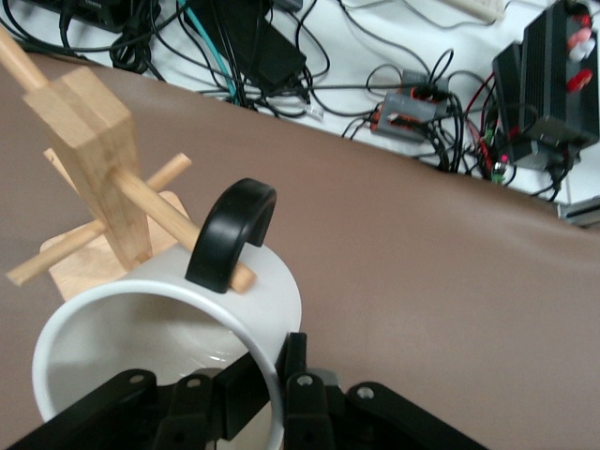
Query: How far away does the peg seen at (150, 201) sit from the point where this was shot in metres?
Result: Somewhere near 0.154 meters.
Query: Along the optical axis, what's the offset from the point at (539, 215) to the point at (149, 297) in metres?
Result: Just about -0.484 meters.
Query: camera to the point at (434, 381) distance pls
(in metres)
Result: It's roughly 0.520 meters from the lens.
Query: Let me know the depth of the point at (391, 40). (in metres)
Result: Roughly 0.678 meters.
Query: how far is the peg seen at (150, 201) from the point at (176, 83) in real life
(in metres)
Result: Approximately 0.433 meters.
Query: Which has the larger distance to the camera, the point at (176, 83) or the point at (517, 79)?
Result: The point at (517, 79) sits farther back.
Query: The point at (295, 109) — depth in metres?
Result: Approximately 0.576 meters.
